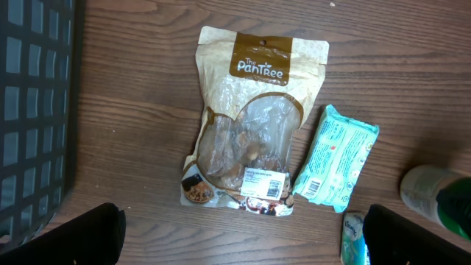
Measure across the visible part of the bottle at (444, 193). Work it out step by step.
True span ≈ 6.0 cm
Edges: (431, 220), (454, 173)
Span in the image = √((454 − 431)² + (220 − 173)²) = 52 px
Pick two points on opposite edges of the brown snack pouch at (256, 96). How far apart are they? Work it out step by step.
True span ≈ 21.4 cm
Edges: (242, 208), (264, 36)
Span in the image = √((264 − 242)² + (208 − 36)²) = 173 px
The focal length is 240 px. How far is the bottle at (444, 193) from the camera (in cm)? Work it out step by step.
Distance from the camera = focal length × true span / span in the image = 240 × 6.0 / 52 = 27.7 cm
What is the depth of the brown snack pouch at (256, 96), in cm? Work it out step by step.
Distance from the camera = focal length × true span / span in the image = 240 × 21.4 / 173 = 29.7 cm
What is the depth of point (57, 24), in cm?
22.8
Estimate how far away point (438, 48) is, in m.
0.311
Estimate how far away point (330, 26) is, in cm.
30.3
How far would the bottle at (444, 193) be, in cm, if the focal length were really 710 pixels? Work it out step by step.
Distance from the camera = focal length × true span / span in the image = 710 × 6.0 / 52 = 81.9 cm
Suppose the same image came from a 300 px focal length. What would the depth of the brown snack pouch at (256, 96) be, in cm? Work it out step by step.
Distance from the camera = focal length × true span / span in the image = 300 × 21.4 / 173 = 37.1 cm
